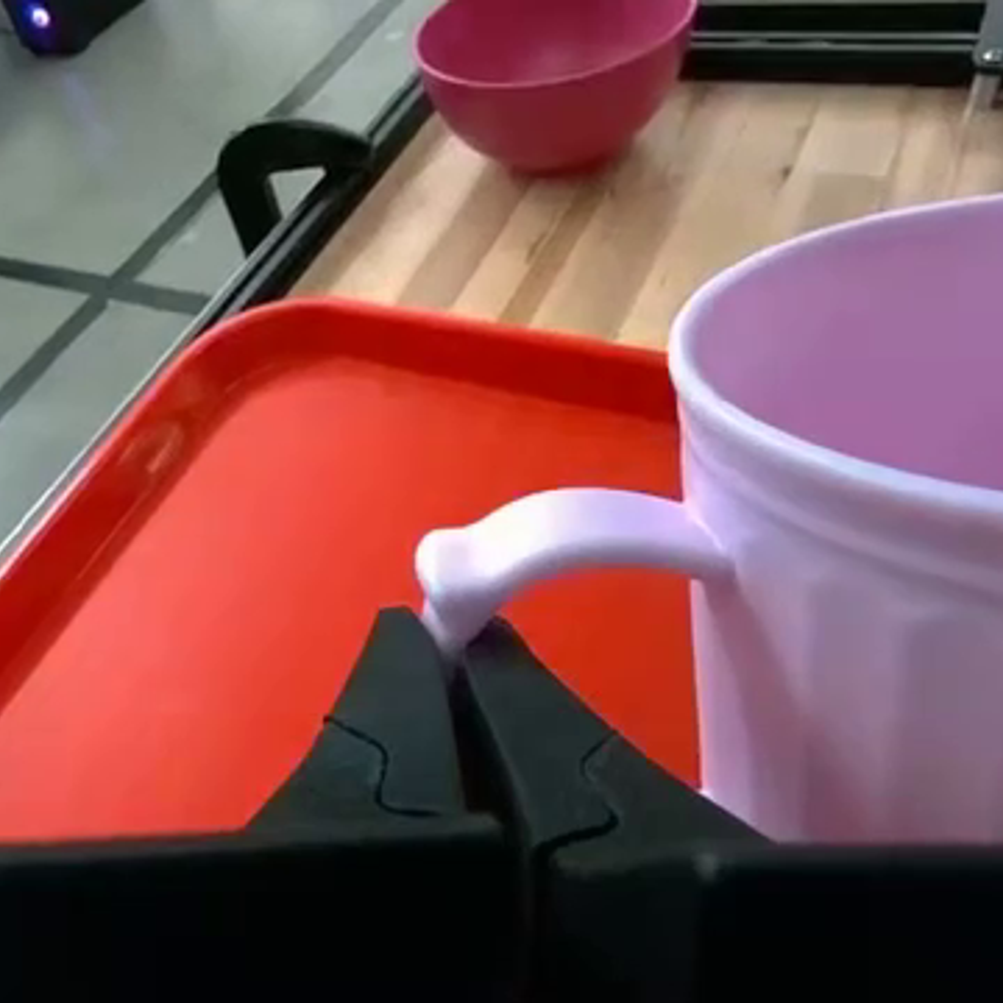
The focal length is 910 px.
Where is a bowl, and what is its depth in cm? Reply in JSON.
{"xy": [536, 123], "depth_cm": 46.6}
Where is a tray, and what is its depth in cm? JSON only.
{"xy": [110, 709], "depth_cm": 35.3}
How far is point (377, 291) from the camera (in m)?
0.489
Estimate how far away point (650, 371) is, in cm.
37.4
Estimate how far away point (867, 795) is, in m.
0.093
